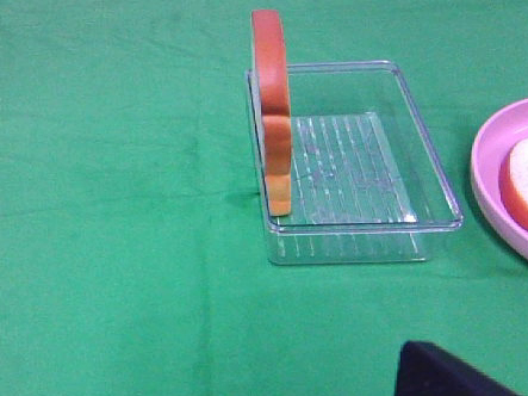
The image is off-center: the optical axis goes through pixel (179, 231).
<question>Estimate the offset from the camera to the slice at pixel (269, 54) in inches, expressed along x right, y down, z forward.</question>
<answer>(2.4, -4.7, 15.7)</answer>
